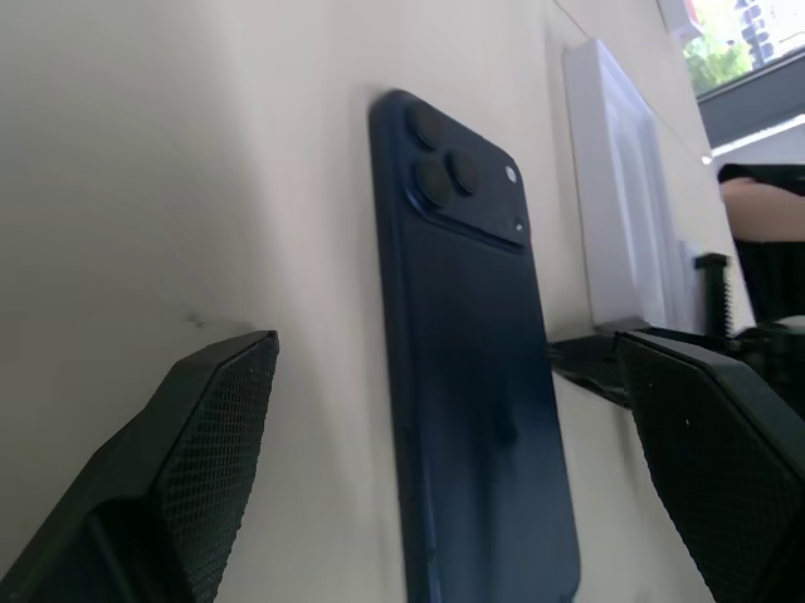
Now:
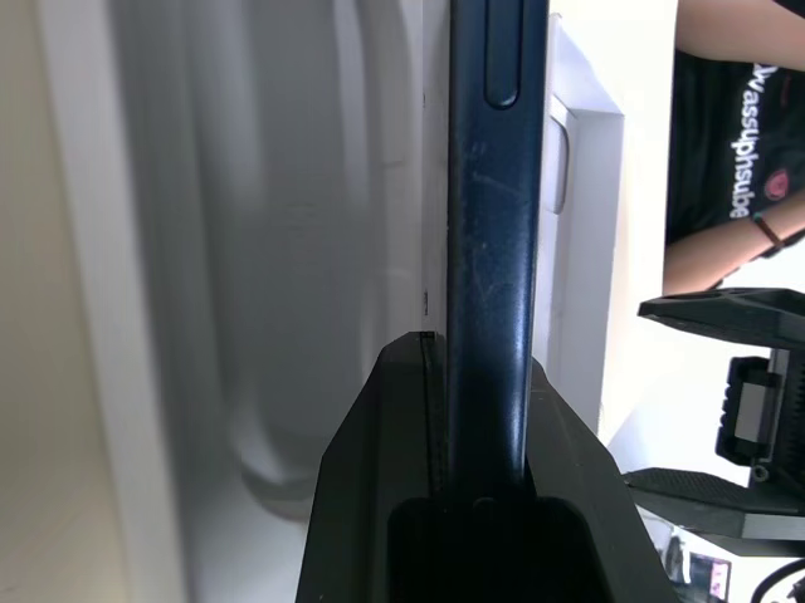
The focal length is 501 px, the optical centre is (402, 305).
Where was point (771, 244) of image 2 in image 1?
out of view
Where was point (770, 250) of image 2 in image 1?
out of view
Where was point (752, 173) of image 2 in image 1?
out of view
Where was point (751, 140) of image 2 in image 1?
out of view
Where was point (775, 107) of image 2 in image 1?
out of view
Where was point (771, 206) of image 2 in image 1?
out of view
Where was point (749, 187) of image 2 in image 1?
out of view
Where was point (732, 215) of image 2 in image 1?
out of view
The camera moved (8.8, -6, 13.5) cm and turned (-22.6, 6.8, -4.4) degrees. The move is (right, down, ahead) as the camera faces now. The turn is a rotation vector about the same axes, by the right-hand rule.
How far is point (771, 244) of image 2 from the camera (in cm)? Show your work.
Match in image 1: out of view, so can't triangulate
Estimated depth ≈ 77.3 cm
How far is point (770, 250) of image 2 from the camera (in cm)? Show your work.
Match in image 1: out of view, so can't triangulate
Estimated depth ≈ 77.7 cm
